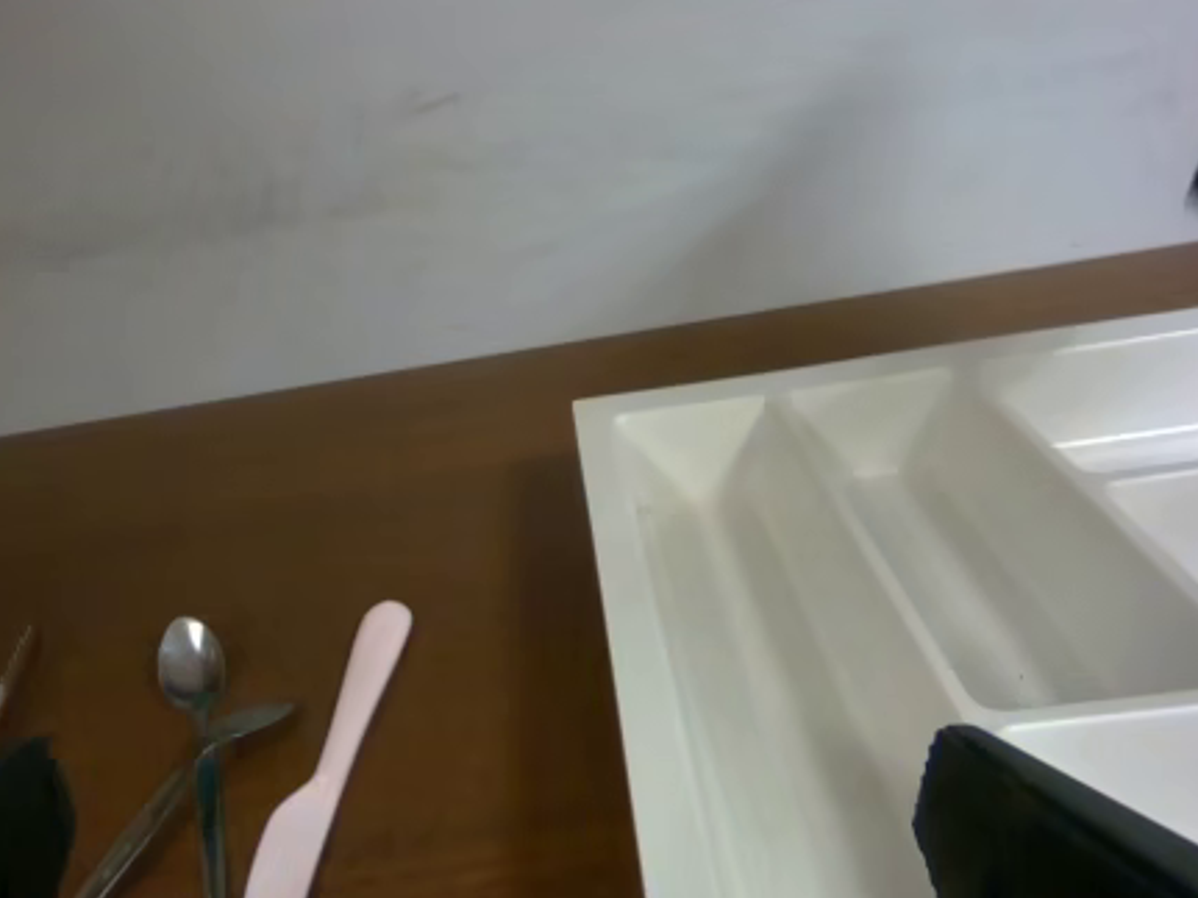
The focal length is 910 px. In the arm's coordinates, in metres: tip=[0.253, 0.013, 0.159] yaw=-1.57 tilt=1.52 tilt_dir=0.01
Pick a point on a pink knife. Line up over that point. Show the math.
Pink knife: pixel (290, 846)
Spot straight below the gripper: below the image
Error right in the image ≈ -0.099 m
Error up in the image ≈ 0.132 m
Image right, in the arm's axes = (cos(yaw), sin(yaw)) = (cos(-1.57), sin(-1.57)) = (0.001, -1.000)
Image up, in the arm's axes = (-sin(yaw), cos(yaw)) = (1.000, 0.001)
Move = error right × image right + error up × image up = -0.099 × (0.001, -1.000) + 0.132 × (1.000, 0.001) = (0.132, 0.099) m
New position = tip + move = (0.253, 0.013) + (0.132, 0.099) = (0.385, 0.112) m
Distance to move = √(0.132² + 0.099²) = 0.165 m
Lined up already (within 0.02 m)? 0.165 ≥ 0.02, so no
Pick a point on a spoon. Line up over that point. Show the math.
Spoon: pixel (193, 657)
Spot straight below the gripper: below the image
Error right in the image ≈ -0.153 m
Error up in the image ≈ 0.215 m
Image right, in the arm's axes = (cos(yaw), sin(yaw)) = (cos(-1.57), sin(-1.57)) = (0.001, -1.000)
Image up, in the arm's axes = (-sin(yaw), cos(yaw)) = (1.000, 0.001)
Move = error right × image right + error up × image up = -0.153 × (0.001, -1.000) + 0.215 × (1.000, 0.001) = (0.215, 0.153) m
New position = tip + move = (0.253, 0.013) + (0.215, 0.153) = (0.468, 0.166) m
Distance to move = √(0.215² + 0.153²) = 0.264 m
Lined up already (within 0.02 m)? 0.264 ≥ 0.02, so no
